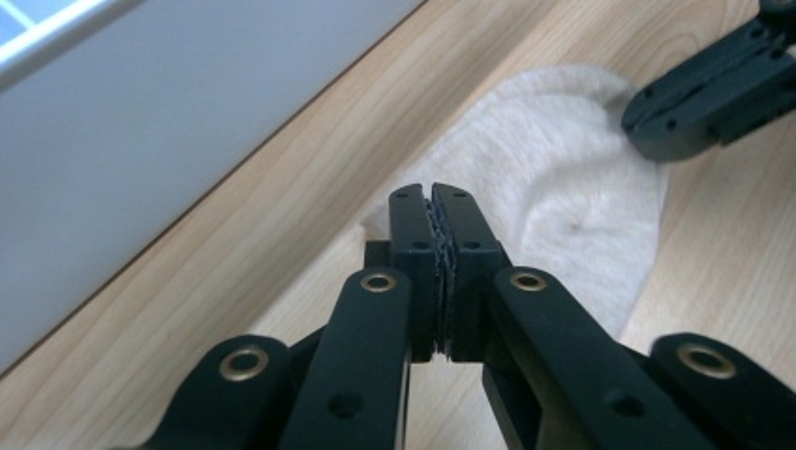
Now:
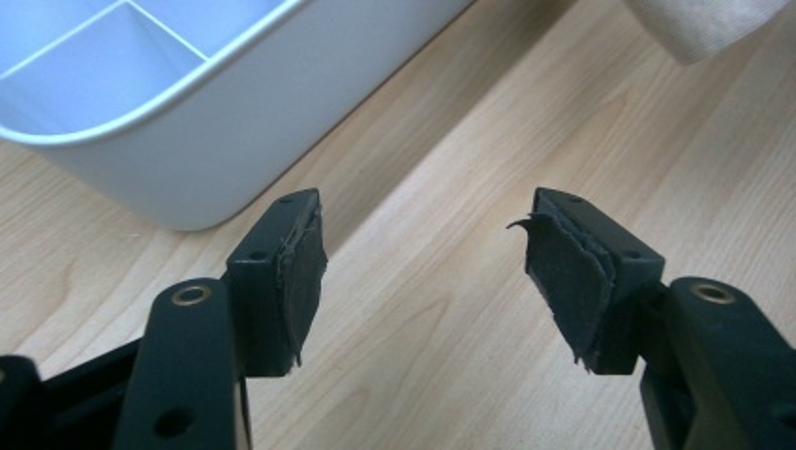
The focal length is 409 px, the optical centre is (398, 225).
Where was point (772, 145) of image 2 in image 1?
[745, 283]
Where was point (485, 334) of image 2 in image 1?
out of view
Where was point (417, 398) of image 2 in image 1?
out of view
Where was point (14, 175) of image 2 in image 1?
out of view
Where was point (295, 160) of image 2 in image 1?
[62, 319]
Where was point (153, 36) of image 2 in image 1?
out of view
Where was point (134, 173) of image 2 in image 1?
out of view
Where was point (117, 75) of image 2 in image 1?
out of view
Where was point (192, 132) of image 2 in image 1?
out of view
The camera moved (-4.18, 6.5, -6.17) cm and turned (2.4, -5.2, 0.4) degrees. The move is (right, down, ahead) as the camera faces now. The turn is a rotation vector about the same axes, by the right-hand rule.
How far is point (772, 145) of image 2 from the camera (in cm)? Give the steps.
Same point in image 1: (745, 283)
Lens distortion: small
Corrected for the turn = (745, 283) rotated by (-2.4, 5.2, -0.4) degrees = (818, 304)
Disparity in y = 304 - 145 = 159 px
Pixels from centre = 304 - 225 = 79 px
Depth = (focal length * move down - pixels from centre * move ahead) / disparity = (409 * 6.5 - 79 * (-6.17)) / 159 = (2658.5 - (-487.43)) / 159 = 3145.93 / 159 = 19.8 cm
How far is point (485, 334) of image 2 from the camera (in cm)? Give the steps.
Same point in image 1: out of view, so can't triangulate
Depth by eye ~ 16.3 cm
